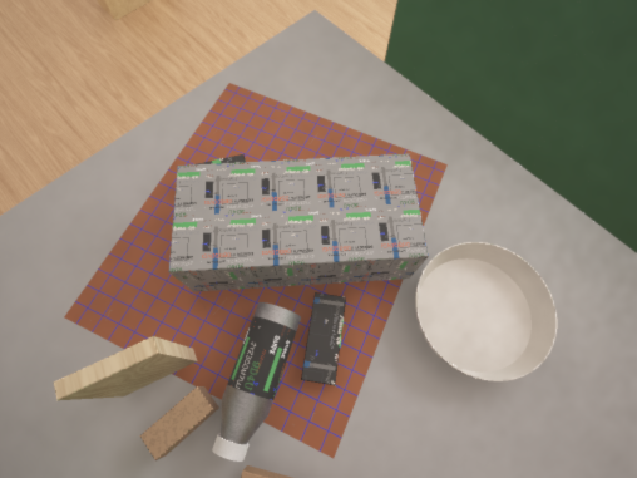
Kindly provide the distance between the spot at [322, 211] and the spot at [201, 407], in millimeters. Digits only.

218

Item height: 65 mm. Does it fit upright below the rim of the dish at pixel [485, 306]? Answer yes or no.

No

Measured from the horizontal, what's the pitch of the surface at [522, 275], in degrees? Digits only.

74

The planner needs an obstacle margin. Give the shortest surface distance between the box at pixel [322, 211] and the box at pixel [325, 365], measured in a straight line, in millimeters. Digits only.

12

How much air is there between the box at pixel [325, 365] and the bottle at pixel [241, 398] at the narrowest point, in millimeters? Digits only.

12

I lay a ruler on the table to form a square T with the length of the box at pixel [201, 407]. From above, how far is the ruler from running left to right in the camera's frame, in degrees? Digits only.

47

